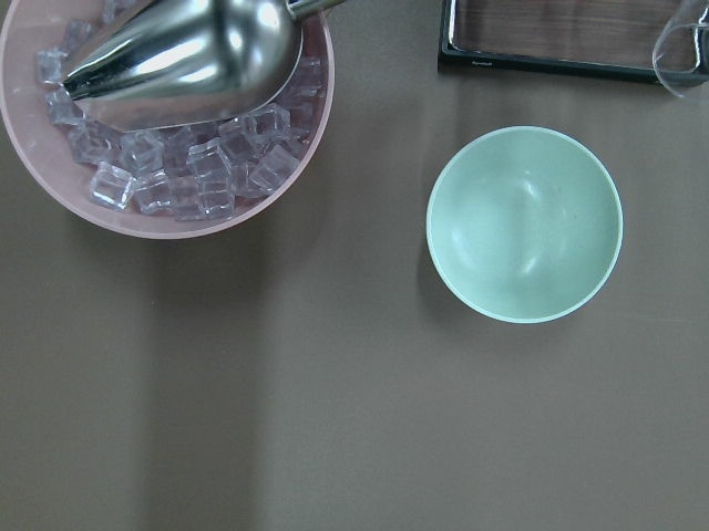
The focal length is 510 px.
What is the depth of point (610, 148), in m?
0.410
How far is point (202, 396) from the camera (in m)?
0.398
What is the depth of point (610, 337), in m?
0.409
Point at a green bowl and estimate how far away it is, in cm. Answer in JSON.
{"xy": [525, 215], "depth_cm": 39.9}
